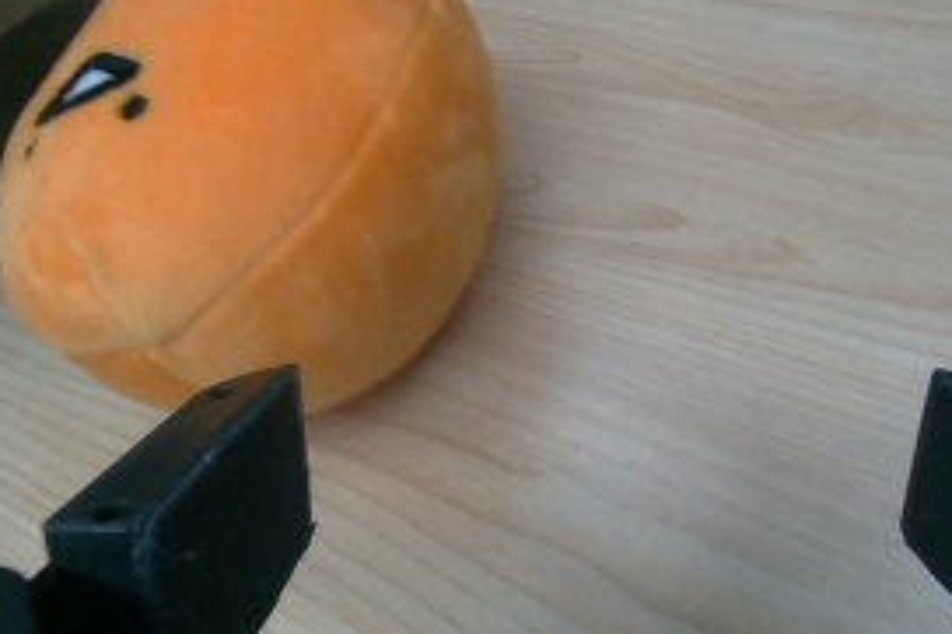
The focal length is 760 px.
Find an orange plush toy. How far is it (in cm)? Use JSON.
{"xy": [246, 194], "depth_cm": 14.8}
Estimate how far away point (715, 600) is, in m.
0.178
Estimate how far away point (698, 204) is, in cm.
24.0
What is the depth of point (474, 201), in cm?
18.7
